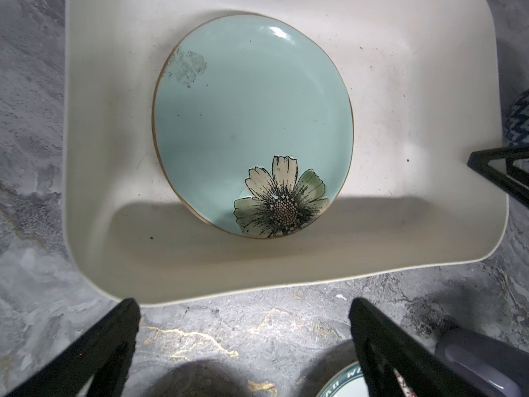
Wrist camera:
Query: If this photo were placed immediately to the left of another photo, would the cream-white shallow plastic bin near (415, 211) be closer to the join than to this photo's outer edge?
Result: Yes
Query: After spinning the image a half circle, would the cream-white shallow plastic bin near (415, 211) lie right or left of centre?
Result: Left
